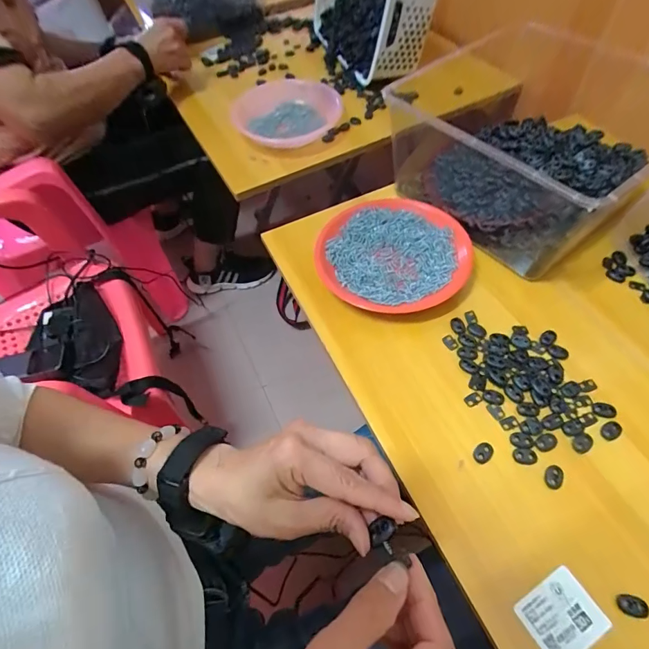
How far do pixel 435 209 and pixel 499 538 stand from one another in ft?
1.323

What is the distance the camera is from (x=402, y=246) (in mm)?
527

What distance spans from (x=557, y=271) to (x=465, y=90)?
442mm

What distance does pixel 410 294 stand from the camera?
0.481 meters

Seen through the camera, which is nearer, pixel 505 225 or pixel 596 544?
pixel 596 544

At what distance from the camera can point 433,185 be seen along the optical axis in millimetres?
580

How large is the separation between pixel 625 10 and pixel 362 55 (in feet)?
1.366

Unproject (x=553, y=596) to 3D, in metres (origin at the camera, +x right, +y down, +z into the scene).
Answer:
(0.189, 0.224, 0.318)

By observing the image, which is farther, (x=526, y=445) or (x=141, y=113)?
(x=141, y=113)

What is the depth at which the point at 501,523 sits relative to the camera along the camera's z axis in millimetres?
349

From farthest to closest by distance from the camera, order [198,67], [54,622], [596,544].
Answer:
[198,67]
[596,544]
[54,622]

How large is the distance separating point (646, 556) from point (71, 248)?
0.930 meters

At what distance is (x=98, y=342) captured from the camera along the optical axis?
693mm

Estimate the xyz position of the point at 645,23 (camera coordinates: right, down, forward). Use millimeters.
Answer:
(439, -412, 542)

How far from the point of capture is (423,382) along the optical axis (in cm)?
42.8

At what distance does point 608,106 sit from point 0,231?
1.185 metres

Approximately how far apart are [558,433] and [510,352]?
0.311 ft

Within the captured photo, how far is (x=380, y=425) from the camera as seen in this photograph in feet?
1.311

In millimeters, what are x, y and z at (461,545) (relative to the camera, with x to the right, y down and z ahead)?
(122, 196, 342)

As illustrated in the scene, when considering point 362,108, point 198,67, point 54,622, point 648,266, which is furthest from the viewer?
point 198,67

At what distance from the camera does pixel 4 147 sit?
2.198ft

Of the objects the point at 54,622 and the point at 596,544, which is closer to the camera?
the point at 54,622

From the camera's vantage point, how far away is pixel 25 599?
17.7cm
